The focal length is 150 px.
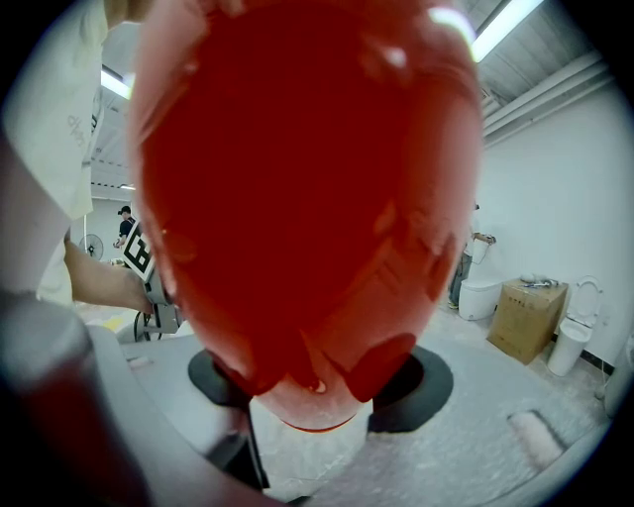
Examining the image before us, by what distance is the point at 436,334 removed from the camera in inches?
50.67
